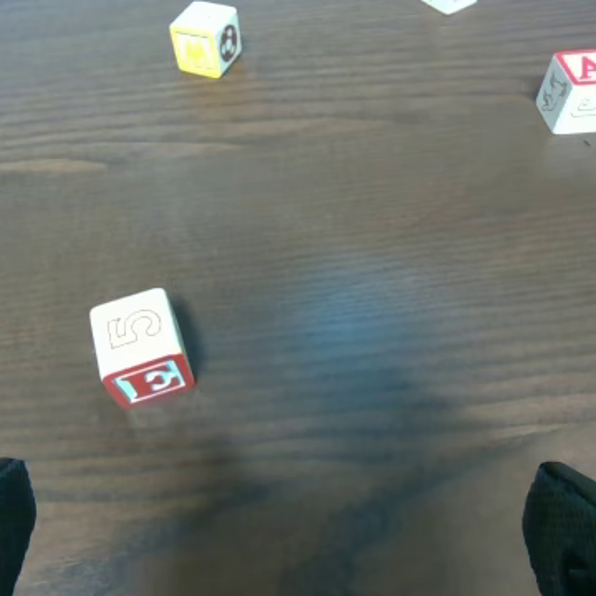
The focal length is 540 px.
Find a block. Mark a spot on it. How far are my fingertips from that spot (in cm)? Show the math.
Where the fingertips would meet: pixel (268, 488), depth ~ 9.5 cm
Block: pixel (581, 83), depth ~ 26.4 cm
Ahead = object depth - fingertip depth = 26.4 - 9.5 = 16.9 cm
Right of the fingertips ~ 15.4 cm
Down from the fingertips ~ -14.0 cm
Straight-line distance = sqrt(ahead**2 + right**2 + down**2) = sqrt(16.9**2 + 15.4**2 + (-14.0)**2) = 26.8 cm
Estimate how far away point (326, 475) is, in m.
0.19
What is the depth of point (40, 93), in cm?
33.1
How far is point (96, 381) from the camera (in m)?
0.22
